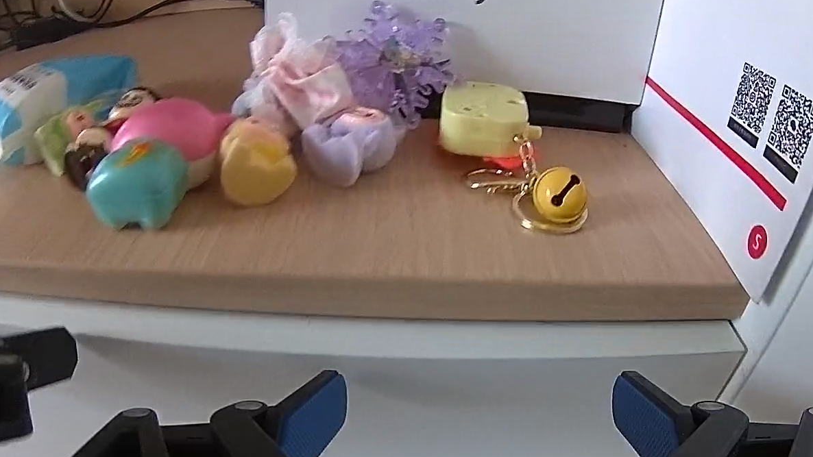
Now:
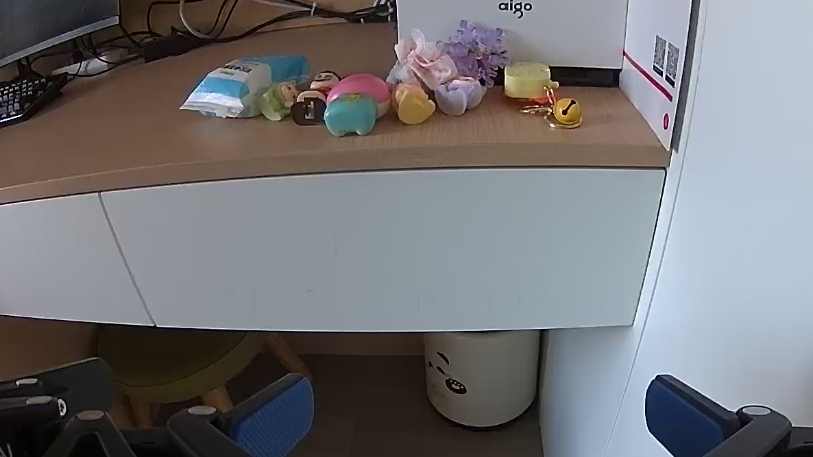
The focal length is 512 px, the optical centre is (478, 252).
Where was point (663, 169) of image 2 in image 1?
[730, 324]
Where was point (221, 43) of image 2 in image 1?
[103, 29]
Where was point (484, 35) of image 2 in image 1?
[413, 29]
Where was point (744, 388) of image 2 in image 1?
out of view
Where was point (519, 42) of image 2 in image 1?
[475, 46]
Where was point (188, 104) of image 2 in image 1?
out of view
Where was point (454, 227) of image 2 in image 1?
hidden
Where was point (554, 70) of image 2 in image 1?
[533, 100]
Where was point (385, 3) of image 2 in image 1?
out of view
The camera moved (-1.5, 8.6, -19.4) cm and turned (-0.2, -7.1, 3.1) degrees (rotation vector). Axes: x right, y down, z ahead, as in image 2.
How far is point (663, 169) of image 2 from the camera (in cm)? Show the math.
Match in image 1: (730, 324)
Lens distortion: too large to triangulate
Depth ≈ 37.0 cm
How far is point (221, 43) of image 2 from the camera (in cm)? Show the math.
Match in image 1: (103, 29)
Lens distortion: too large to triangulate
Depth ≈ 76.5 cm
